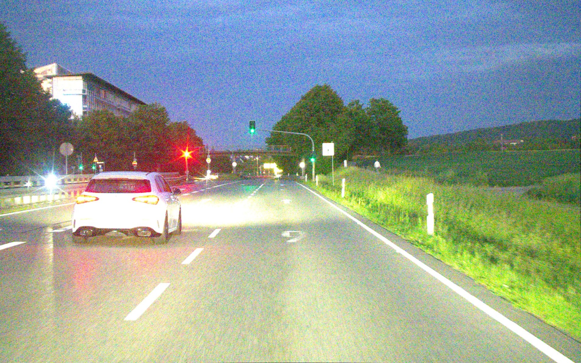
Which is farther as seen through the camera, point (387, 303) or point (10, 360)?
point (387, 303)

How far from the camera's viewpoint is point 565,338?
30.9 feet

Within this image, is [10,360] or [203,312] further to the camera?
[203,312]

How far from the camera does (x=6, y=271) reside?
49.6 ft

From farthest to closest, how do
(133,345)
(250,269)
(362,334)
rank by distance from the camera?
(250,269), (362,334), (133,345)

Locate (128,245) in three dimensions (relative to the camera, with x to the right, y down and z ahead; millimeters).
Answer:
(-3046, 1284, 19753)

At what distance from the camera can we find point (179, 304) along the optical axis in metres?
11.5

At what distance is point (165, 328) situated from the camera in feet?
32.5

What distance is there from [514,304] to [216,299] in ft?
11.1

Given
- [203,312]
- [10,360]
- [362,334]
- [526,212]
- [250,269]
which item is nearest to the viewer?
[10,360]

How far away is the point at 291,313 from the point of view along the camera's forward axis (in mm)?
10846

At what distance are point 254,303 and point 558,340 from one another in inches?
146

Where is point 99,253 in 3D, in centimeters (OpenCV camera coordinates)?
(-328, 130, 1802)

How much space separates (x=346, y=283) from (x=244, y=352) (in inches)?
202

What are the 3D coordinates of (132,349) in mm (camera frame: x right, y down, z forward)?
(-1298, 1424, 8636)

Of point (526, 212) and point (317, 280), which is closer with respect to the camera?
point (317, 280)

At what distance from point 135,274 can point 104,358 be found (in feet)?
21.0

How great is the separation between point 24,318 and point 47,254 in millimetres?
7384

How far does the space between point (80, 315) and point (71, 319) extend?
0.85 feet

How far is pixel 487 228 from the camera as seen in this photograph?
82.1 ft

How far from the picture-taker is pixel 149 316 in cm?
1057

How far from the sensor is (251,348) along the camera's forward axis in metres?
8.78

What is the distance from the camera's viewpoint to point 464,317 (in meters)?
10.7
